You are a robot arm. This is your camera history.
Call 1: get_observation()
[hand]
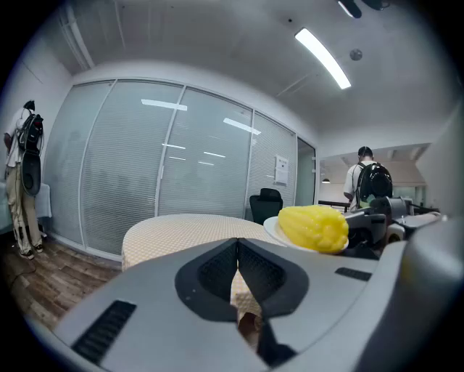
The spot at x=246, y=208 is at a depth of 1.48m.
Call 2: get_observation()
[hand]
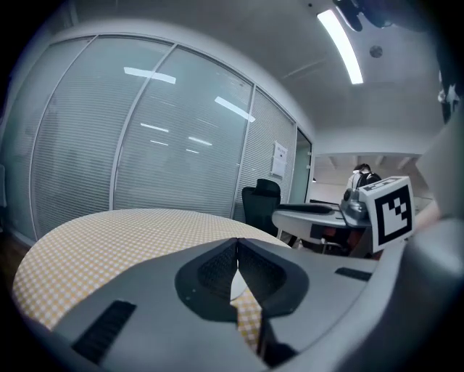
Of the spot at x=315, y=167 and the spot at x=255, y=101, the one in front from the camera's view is the spot at x=255, y=101.
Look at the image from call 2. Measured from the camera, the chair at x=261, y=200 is 1.09m away.
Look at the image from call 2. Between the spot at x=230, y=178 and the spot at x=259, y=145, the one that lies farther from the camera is the spot at x=259, y=145.
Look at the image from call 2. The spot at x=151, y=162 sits 0.70m from the camera.
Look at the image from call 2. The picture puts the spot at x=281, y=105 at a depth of 1.40m.
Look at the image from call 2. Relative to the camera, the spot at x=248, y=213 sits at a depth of 1.01m.
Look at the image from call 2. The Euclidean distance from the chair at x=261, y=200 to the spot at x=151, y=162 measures 1.03m.
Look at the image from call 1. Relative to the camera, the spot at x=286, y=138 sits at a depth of 1.84m.
